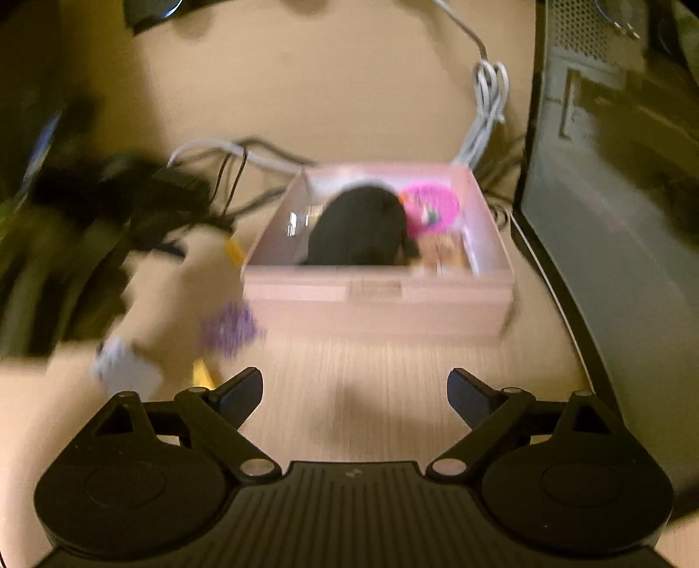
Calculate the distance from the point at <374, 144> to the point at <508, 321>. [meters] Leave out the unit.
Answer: 0.27
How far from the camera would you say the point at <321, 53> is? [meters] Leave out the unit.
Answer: 0.31
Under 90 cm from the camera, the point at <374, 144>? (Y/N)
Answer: Y
